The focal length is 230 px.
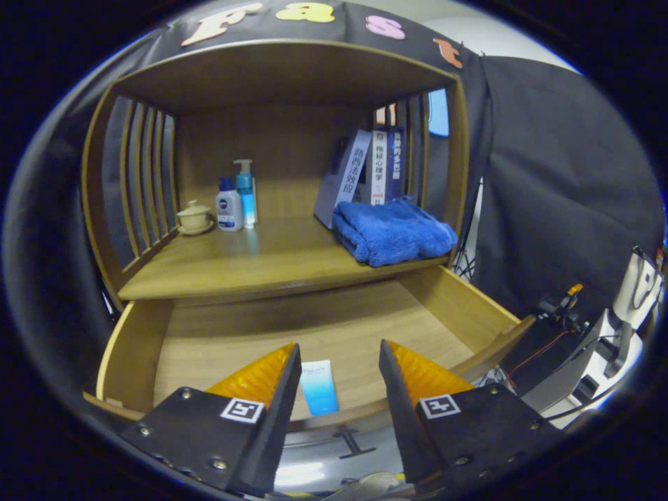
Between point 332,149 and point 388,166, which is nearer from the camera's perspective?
point 388,166

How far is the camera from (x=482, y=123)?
2.429ft

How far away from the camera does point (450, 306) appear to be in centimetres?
33.2

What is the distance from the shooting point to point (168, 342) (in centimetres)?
27.7

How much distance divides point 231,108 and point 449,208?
583mm

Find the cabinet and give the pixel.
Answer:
[280,62]

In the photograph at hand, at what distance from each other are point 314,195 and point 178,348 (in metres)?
0.53

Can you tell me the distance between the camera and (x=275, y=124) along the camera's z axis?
494 mm

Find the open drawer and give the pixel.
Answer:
(307,327)

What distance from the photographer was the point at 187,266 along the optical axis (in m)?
0.31

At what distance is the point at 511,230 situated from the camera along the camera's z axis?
853 mm

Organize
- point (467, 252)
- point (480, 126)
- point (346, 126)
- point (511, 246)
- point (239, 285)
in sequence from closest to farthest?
point (239, 285) < point (346, 126) < point (480, 126) < point (511, 246) < point (467, 252)

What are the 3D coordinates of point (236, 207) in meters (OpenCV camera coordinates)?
(-0.214, -0.110, 0.464)

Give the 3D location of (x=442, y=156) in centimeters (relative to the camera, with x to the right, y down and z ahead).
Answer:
(43.1, -44.0, 76.7)

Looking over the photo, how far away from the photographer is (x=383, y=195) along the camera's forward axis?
1.577 feet

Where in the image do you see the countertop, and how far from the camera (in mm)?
(252, 261), 330 mm

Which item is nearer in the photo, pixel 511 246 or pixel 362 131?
pixel 362 131

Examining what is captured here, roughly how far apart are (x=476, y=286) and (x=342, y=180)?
3.734 ft

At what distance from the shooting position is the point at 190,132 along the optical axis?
1.400 feet

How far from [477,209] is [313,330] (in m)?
1.10
